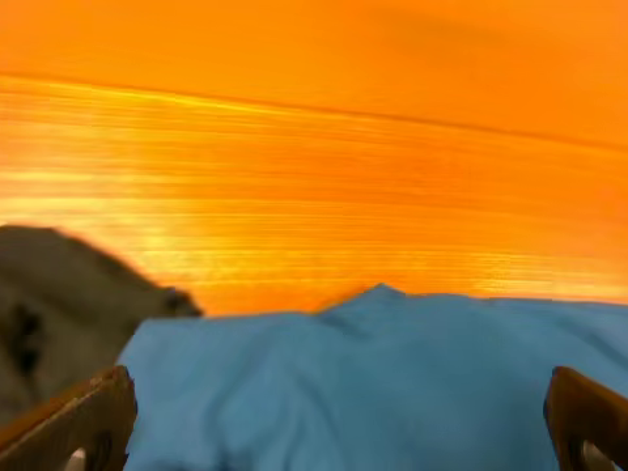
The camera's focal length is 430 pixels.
Q: Do I correct left or right to get aligned with the black garment at [38, 305]?
A: Left.
Q: How far does the camera sit from the black garment at [38, 305]? Round it.
A: 29 centimetres.
